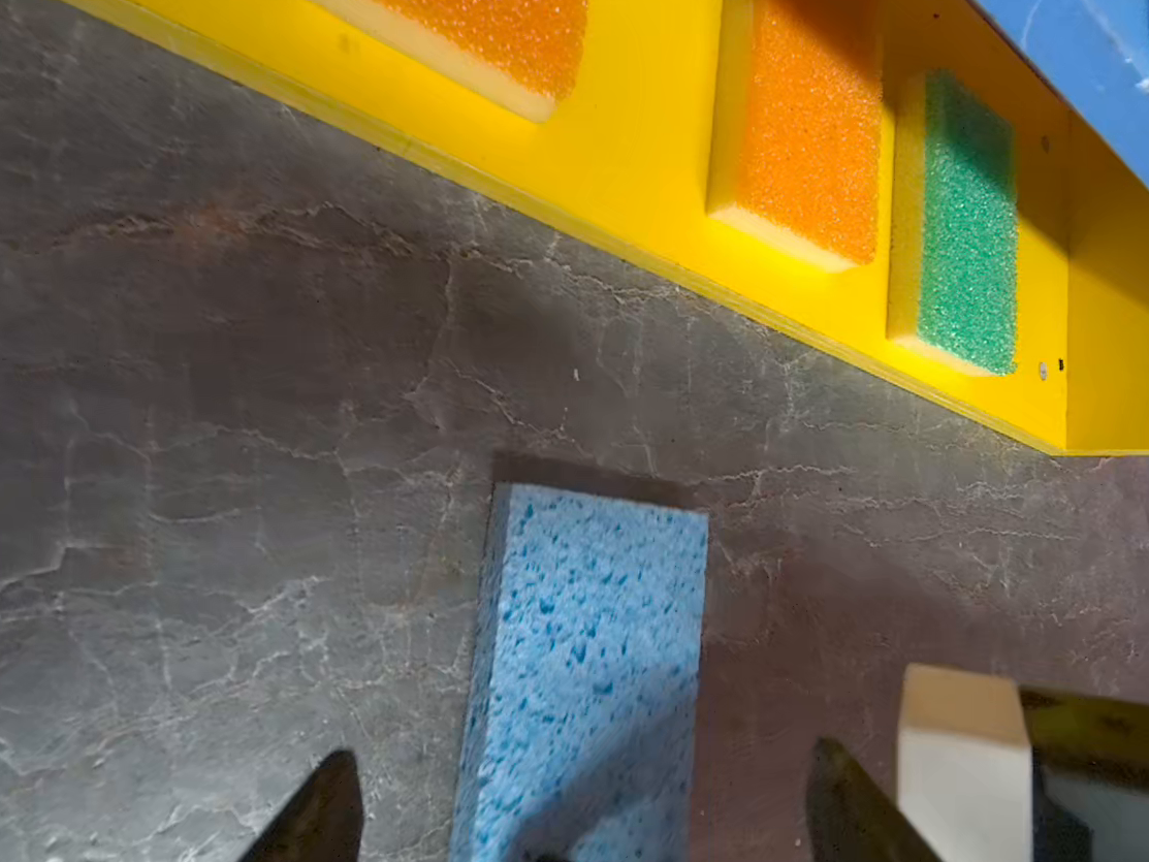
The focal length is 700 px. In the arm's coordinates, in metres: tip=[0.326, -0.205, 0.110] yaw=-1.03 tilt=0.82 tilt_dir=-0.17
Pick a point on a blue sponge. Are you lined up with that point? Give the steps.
Blue sponge: pixel (588, 628)
Going straight down, the gripper lands at: (348, 646)
Gap right in the picture ≈ 0.063 m
Gap up in the picture ≈ -0.002 m
Picture right, in the arm's axes = (cos(yaw), sin(yaw)) = (cos(-1.03), sin(-1.03)) = (0.515, -0.857)
Picture up, in the arm's axes = (-sin(yaw), cos(yaw)) = (0.857, 0.515)
Move = gap right × picture right + gap up × picture up = 0.063 × (0.515, -0.857) + (-0.002) × (0.857, 0.515) = (0.031, -0.055) m
New position = tip + move = (0.326, -0.205) + (0.031, -0.055) = (0.357, -0.260) m
Length of the move = √(0.031² + (-0.055)²) = 0.063 m
Lined up (within 0.02 m)? 0.063 ≥ 0.02, so no
